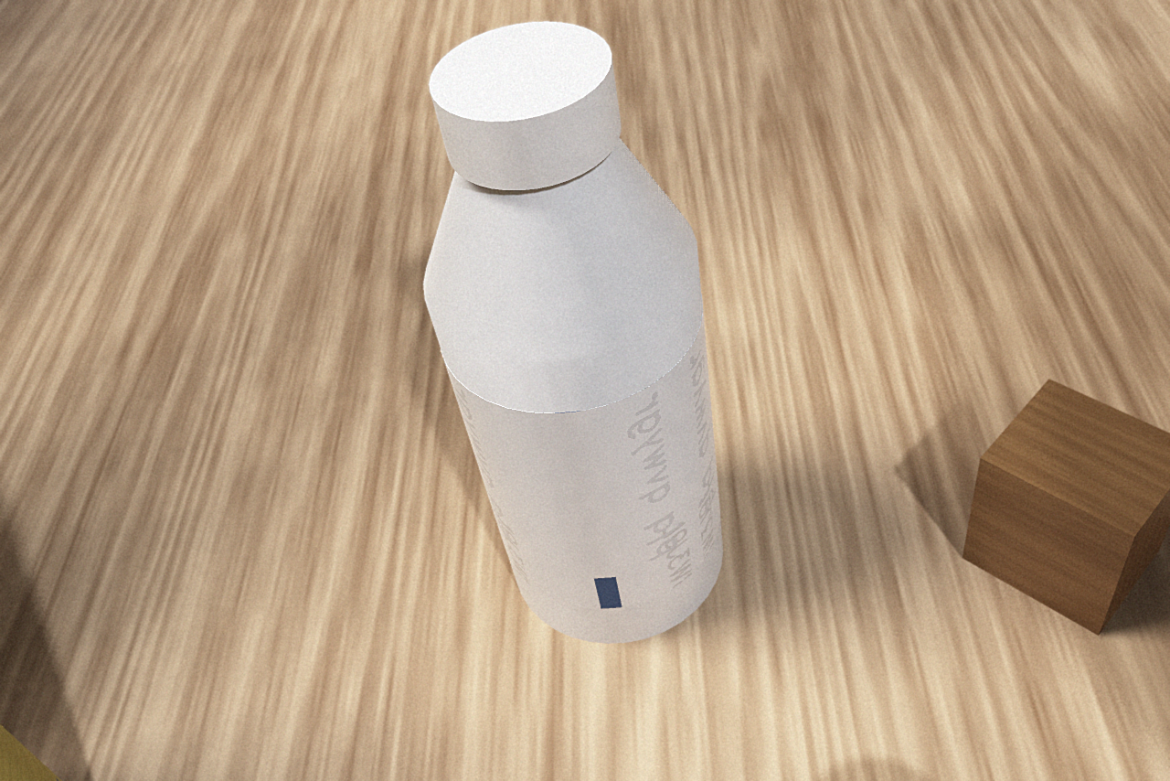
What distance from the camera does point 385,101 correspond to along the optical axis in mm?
440

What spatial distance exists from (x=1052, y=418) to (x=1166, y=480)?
2.6 centimetres

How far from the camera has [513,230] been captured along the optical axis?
0.18 metres

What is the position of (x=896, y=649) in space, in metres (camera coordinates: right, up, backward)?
(0.069, -0.058, -0.248)

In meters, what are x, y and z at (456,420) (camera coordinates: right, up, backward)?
(-0.036, -0.008, -0.315)

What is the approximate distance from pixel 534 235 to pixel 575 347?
2.0 cm

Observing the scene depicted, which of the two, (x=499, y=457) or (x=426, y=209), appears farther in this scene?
(x=426, y=209)

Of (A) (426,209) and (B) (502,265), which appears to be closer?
(B) (502,265)

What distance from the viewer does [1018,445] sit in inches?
9.29

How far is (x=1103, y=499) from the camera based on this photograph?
224 millimetres

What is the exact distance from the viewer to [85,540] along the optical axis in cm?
30.3

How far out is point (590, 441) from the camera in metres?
0.21

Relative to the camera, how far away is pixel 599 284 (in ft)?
0.62

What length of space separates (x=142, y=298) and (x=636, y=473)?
0.751 feet

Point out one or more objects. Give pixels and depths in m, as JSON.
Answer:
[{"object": "block", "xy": [1071, 504], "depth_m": 0.224}]

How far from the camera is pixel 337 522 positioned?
11.63 inches

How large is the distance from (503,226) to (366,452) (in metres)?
0.14

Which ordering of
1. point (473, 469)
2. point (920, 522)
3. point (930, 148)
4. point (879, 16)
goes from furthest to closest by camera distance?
point (879, 16) → point (930, 148) → point (473, 469) → point (920, 522)
